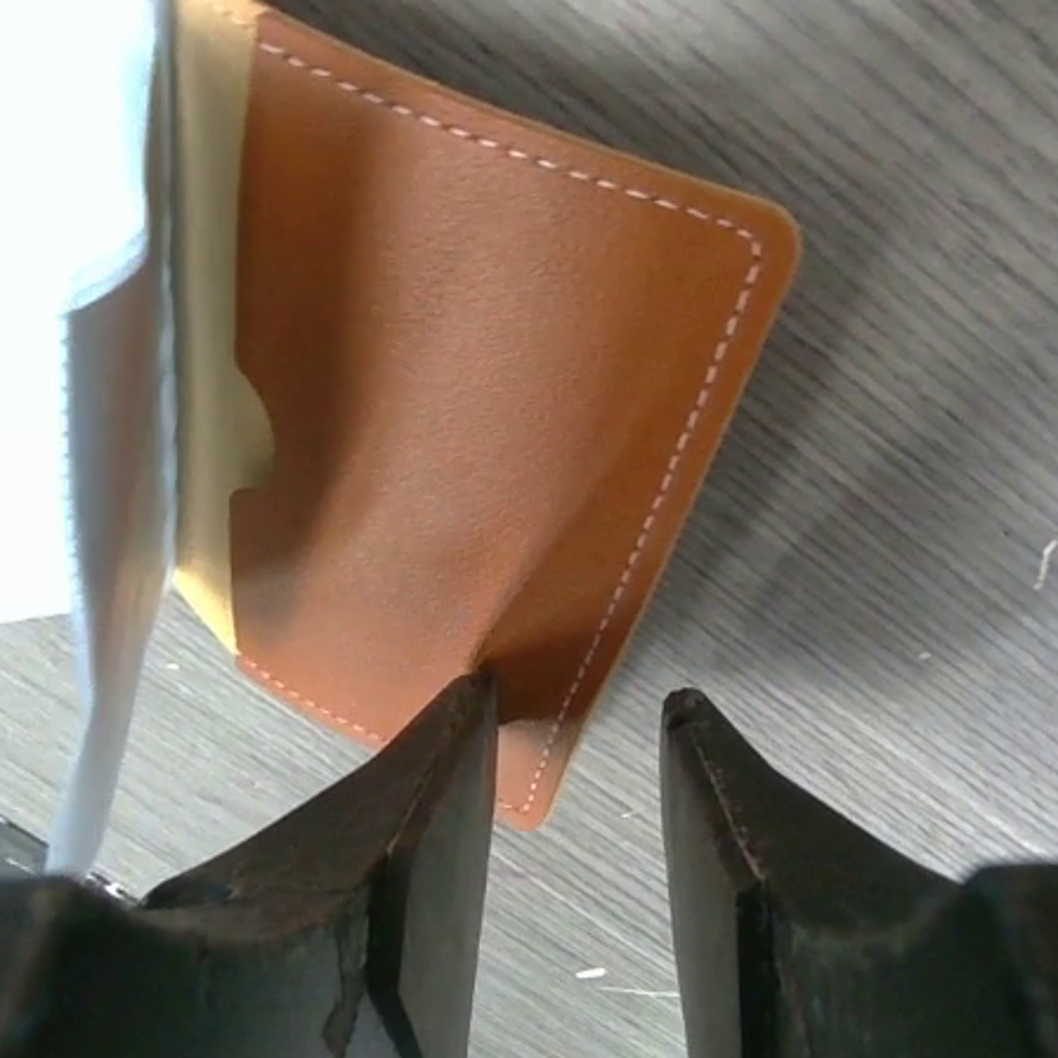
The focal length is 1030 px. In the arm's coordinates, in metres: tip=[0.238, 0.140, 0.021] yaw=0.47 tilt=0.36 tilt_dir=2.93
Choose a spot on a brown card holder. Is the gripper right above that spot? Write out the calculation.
Brown card holder: at (513, 289)
Spot straight below the gripper: (576, 697)
Offset right in the picture ≈ -0.006 m
Offset up in the picture ≈ 0.060 m
Picture right, in the arm's axes = (cos(yaw), sin(yaw)) = (cos(0.47), sin(0.47)) = (0.892, 0.453)
Picture up, in the arm's axes = (-sin(yaw), cos(yaw)) = (-0.453, 0.892)
Move = offset right × picture right + offset up × picture up = -0.006 × (0.892, 0.453) + 0.060 × (-0.453, 0.892) = (-0.033, 0.051) m
Goal = tip + move = (0.238, 0.140) + (-0.033, 0.051) = (0.205, 0.191) m
Distance to move = √((-0.033)² + 0.051²) = 0.061 m
Lined up (within 0.02 m)? 0.061 ≥ 0.02, so no
